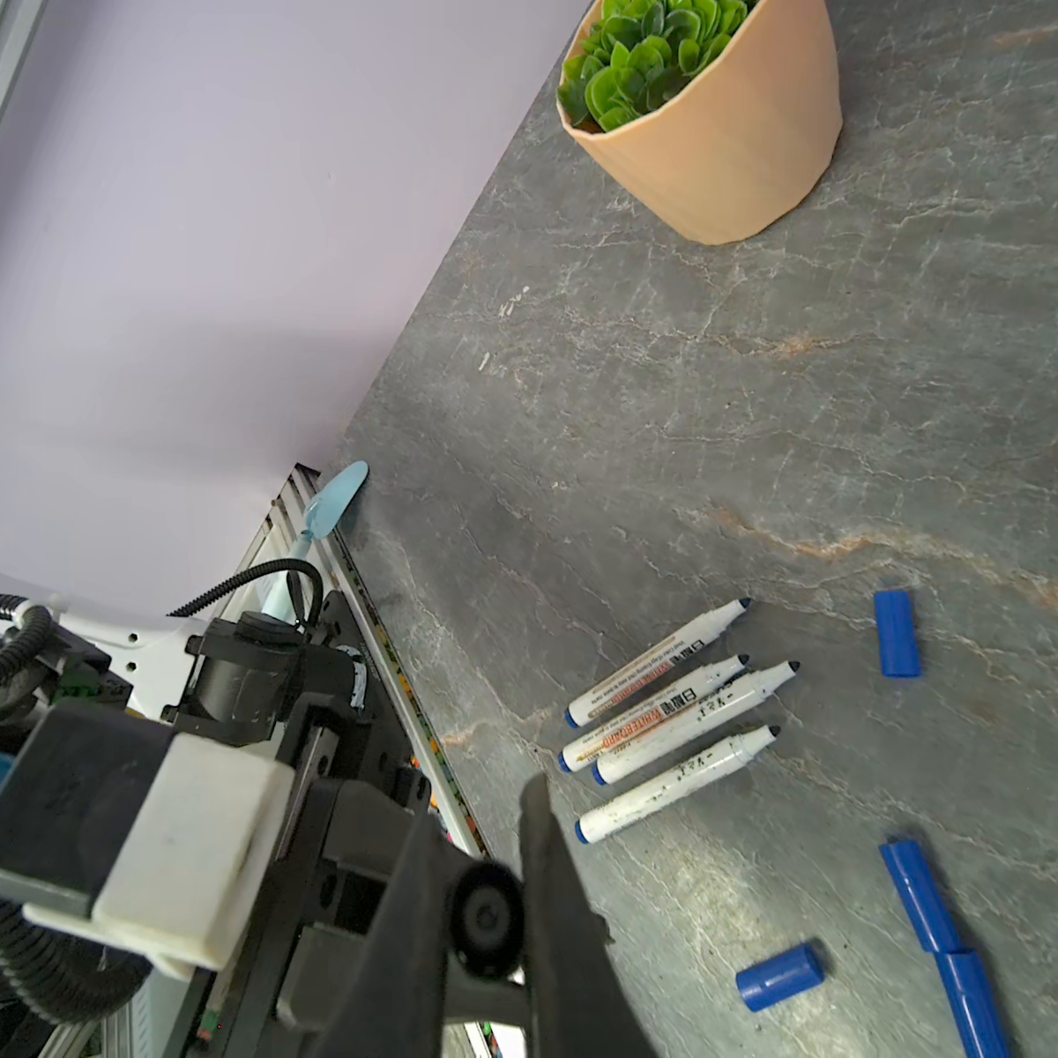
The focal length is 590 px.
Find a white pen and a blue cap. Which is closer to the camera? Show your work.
White pen: at (707, 626), depth ≈ 31.4 cm
Blue cap: at (783, 975), depth ≈ 24.8 cm
Compare the depths: 24.8 < 31.4
Closer: blue cap
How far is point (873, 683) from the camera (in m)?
0.265
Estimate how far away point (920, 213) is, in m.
0.308
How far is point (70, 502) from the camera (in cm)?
66.0
